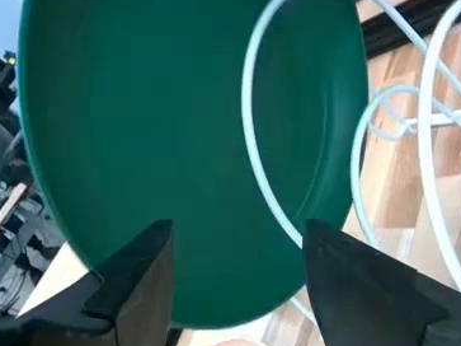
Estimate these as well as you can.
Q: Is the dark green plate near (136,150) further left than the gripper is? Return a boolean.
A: True
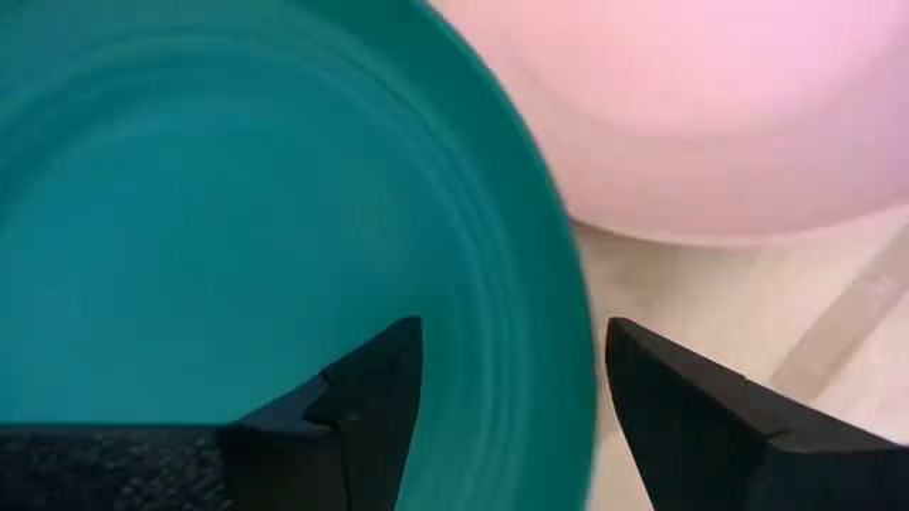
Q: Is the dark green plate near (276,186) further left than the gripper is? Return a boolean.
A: True
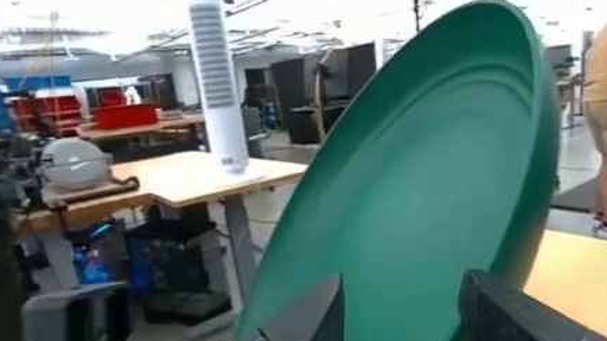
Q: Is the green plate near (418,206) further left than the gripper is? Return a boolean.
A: False
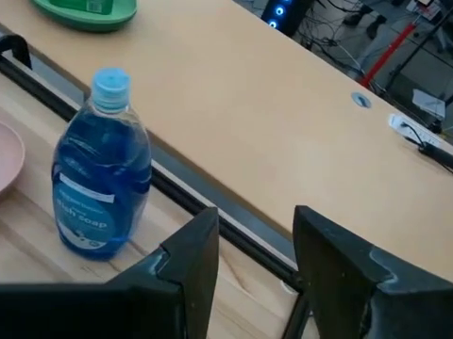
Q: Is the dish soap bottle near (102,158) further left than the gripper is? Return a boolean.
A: True
